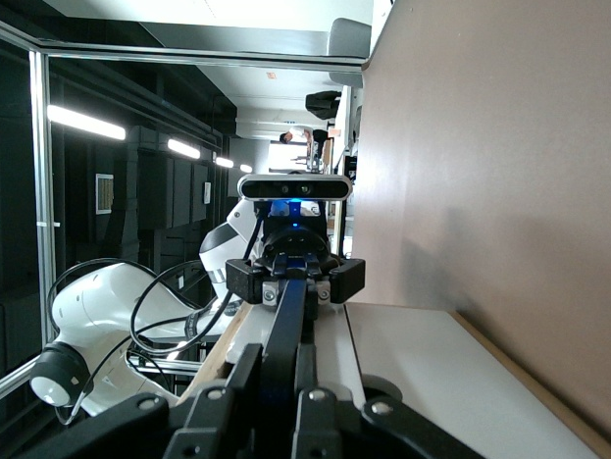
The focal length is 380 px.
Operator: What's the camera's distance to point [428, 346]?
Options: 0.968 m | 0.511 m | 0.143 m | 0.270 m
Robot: 0.270 m
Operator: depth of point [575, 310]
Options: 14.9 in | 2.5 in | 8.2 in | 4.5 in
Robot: 8.2 in
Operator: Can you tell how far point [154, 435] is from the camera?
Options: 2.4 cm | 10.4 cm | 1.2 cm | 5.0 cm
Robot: 10.4 cm
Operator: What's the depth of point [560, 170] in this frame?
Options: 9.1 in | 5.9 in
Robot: 9.1 in
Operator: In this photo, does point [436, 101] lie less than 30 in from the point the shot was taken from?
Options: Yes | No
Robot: Yes
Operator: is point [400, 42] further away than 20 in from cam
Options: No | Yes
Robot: Yes
